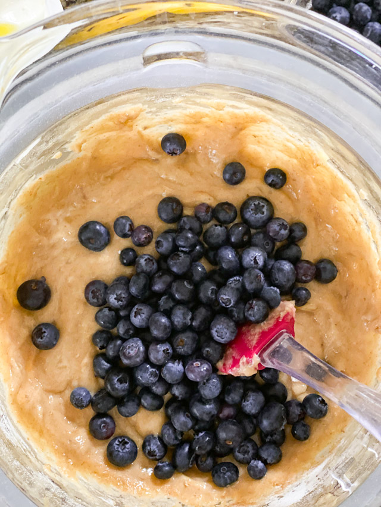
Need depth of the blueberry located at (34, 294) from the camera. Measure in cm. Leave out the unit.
33.6
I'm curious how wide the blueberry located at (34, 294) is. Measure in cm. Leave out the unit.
1.6
